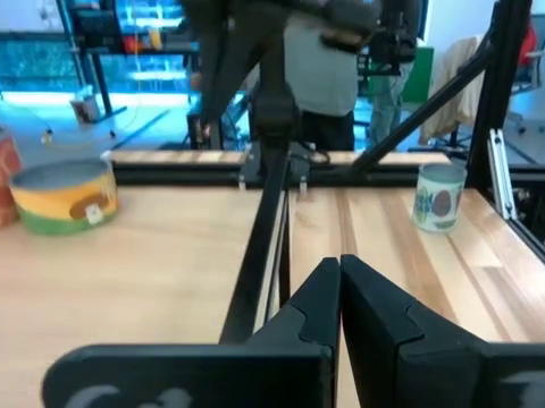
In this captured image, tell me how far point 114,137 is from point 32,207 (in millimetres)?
3400

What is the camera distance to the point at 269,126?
2.015ft

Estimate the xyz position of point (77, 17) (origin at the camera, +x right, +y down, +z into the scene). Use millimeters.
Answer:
(-1808, -1744, 3584)

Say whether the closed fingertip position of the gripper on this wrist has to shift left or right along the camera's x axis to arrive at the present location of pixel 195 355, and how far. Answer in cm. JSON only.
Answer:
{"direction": "left", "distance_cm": 2.7}

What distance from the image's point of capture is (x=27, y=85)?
4.046m

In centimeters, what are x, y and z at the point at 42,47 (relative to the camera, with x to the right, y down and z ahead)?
(-229.4, -157.7, 387.6)

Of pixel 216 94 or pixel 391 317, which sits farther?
pixel 216 94

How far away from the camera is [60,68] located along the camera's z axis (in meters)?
3.951

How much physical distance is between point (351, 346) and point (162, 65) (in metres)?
3.985

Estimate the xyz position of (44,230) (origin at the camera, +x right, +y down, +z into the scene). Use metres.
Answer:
(-0.151, 0.018, 0.257)

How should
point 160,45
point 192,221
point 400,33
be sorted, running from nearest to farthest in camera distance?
point 192,221 < point 400,33 < point 160,45

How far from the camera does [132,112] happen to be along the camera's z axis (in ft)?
13.042

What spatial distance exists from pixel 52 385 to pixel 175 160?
0.787 m

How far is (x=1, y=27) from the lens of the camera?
12.694ft

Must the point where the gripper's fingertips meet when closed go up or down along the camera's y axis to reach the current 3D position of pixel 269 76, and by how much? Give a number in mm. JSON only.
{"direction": "up", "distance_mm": 216}

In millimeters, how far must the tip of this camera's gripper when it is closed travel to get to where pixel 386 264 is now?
368

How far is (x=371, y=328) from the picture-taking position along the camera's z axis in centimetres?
7.0

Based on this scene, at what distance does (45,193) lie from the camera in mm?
248

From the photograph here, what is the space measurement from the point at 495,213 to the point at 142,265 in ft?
1.764

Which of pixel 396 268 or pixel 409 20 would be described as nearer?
pixel 396 268

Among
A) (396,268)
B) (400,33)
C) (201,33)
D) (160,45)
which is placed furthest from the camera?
(160,45)

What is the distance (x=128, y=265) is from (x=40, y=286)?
4.6 centimetres

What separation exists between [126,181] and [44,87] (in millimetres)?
4135

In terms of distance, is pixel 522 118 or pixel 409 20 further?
pixel 522 118

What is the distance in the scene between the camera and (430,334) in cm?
5.8

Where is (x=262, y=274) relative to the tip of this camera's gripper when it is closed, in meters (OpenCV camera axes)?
(-0.023, 0.010, 0.051)

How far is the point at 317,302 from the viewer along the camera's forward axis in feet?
0.241
